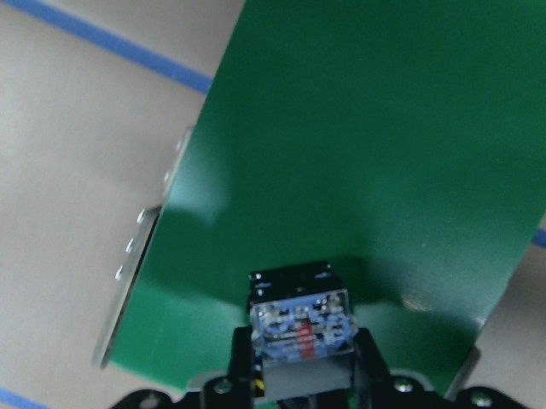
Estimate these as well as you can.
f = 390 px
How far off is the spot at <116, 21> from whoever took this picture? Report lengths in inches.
9 in.
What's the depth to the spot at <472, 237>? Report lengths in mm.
Somewhere near 166 mm.
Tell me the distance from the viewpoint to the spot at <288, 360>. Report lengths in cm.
15 cm, roughly.
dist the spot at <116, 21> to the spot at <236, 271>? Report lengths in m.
Looks like 0.16 m.
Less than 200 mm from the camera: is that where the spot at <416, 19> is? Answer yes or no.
Yes
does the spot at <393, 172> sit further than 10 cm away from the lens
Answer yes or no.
Yes
